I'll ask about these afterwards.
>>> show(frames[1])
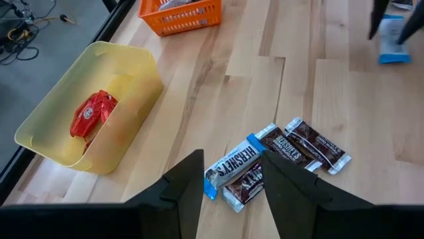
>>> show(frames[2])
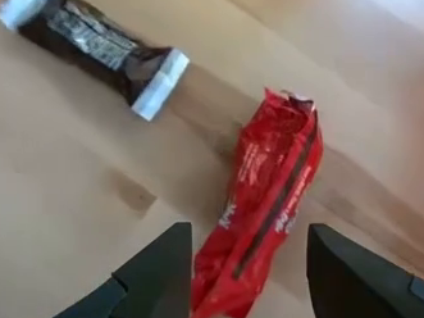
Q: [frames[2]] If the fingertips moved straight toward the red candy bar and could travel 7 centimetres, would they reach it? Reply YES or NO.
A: YES
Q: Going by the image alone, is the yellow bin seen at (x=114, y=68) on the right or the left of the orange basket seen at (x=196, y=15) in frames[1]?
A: left
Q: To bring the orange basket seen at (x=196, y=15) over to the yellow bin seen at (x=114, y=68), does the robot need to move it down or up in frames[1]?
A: down
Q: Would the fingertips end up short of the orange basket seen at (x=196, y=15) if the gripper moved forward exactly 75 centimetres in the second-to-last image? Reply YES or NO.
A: NO
